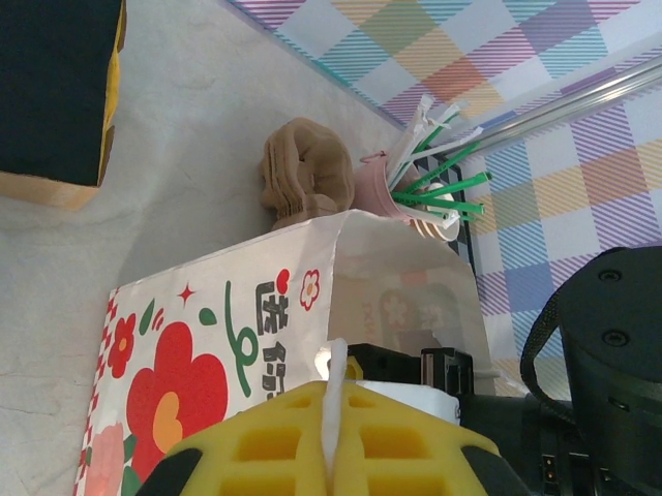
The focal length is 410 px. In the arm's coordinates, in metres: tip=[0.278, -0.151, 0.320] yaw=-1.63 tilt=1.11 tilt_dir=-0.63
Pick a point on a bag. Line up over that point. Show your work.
Bag: at (219, 333)
Going straight down, the gripper lands at: (8, 414)
Gap right in the image: about 0.042 m
Gap up in the image: about 0.037 m
Image right, in the arm's axes = (cos(yaw), sin(yaw)) = (cos(-1.63), sin(-1.63)) = (-0.059, -0.998)
Image up, in the arm's axes = (-sin(yaw), cos(yaw)) = (0.998, -0.059)
Move = gap right * image right + gap up * image up = 0.042 * (-0.059, -0.998) + 0.037 * (0.998, -0.059) = (0.034, -0.044) m
Target = tip + move = (0.278, -0.151) + (0.034, -0.044) = (0.312, -0.195) m
Distance to move = sqrt(0.034^2 + (-0.044)^2) = 0.056 m
Lined up already (within 0.02 m)? 0.056 >= 0.02, so no
